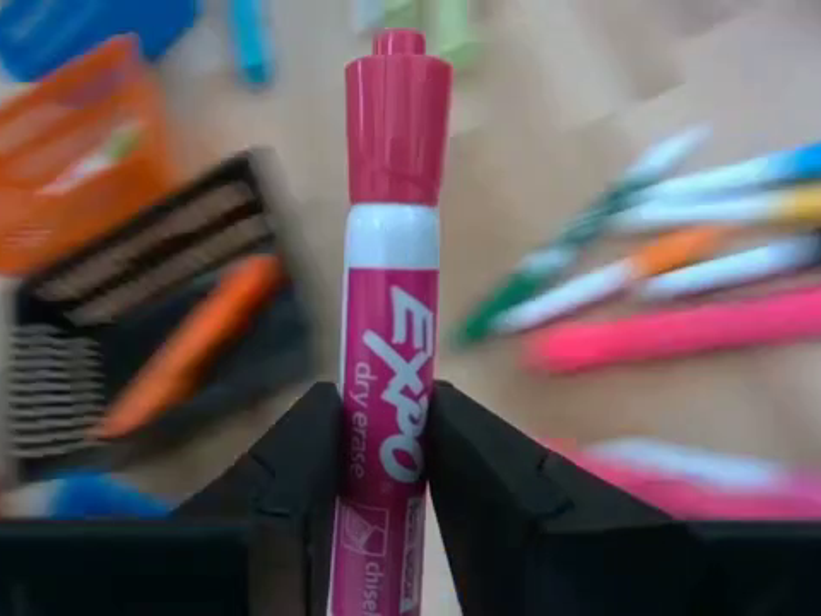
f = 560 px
**Question:** how far left-right is the orange marker at <190, 343> relative to the hand
Reply in plain English.
**Answer:** Approximately 8.1 cm to the left.

**Question:** how far from the pink marker at <389, 293> are the gripper tips right now
Reply in plain English.
**Answer:** I estimate 2.9 cm.

**Question:** What is the forward (approach-axis) distance from the jaw tips to the orange marker at <190, 343>? Reply in plain English.
**Answer:** 15.4 cm along the approach axis.

